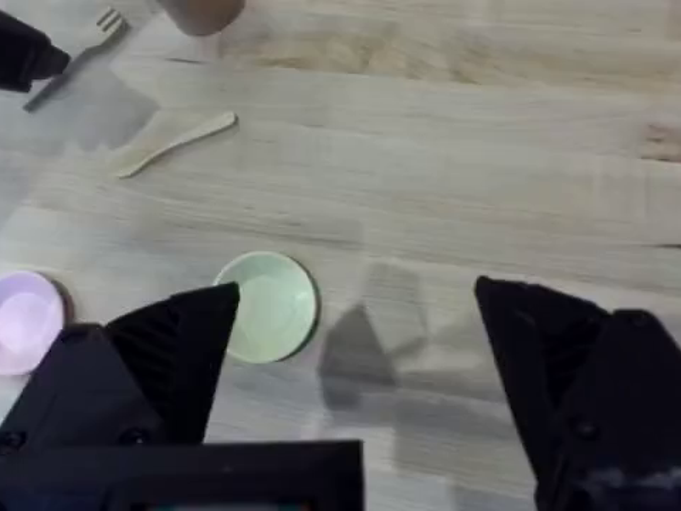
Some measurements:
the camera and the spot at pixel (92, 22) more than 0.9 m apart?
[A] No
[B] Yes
[A]
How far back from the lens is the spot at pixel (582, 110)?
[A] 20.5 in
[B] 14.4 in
[B]
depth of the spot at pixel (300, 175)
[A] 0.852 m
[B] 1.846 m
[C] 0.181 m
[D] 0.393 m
[D]
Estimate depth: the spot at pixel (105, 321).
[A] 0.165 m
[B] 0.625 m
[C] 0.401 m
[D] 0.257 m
[C]
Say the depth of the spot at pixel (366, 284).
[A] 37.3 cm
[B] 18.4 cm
[A]
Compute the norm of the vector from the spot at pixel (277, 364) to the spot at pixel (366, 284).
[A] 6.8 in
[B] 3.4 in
[B]
